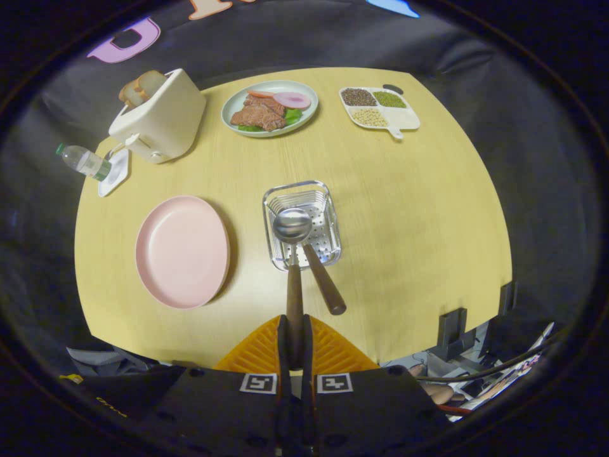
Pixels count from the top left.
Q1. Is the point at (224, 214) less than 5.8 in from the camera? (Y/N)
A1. N.

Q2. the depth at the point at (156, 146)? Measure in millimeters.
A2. 302

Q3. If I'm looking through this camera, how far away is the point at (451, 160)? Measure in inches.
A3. 13.6

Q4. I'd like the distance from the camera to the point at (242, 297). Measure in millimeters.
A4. 308

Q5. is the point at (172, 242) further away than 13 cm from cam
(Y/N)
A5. Y.

